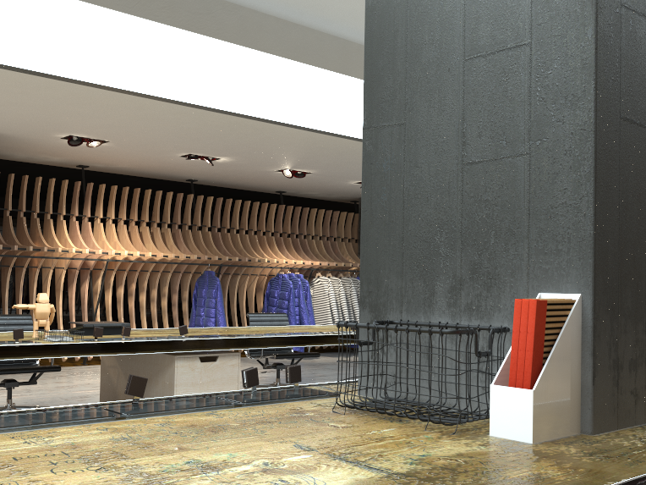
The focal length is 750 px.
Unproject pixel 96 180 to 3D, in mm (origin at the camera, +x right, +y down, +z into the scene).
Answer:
(-3941, -1075, 12917)

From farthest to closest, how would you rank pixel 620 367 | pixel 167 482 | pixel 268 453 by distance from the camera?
pixel 620 367
pixel 268 453
pixel 167 482

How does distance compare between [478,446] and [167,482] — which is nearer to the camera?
[167,482]

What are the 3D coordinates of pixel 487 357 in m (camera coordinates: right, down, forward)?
(0.46, 0.33, 2.14)

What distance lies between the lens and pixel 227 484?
1.43 metres

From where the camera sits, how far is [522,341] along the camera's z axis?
78.0 inches

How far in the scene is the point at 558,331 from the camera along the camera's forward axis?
80.2 inches

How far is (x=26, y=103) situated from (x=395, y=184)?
17.5ft

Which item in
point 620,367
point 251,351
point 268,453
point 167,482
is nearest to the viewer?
point 167,482

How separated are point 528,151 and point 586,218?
28 cm

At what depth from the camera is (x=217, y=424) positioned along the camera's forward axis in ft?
6.72

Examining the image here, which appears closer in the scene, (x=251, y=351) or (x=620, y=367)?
(x=620, y=367)

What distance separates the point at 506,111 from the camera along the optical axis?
2317 mm

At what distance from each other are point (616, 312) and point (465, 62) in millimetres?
906

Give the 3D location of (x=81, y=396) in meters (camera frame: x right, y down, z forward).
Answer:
(-2.39, 1.52, 7.27)

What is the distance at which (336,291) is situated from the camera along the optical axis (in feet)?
40.3

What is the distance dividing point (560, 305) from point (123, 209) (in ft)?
30.7

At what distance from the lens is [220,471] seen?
1.52 metres

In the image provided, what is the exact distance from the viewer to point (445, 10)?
251 centimetres

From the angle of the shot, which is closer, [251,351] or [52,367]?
[52,367]

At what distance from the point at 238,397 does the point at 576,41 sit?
150 cm

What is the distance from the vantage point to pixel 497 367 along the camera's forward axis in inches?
86.2

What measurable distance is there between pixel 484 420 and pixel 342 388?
730mm
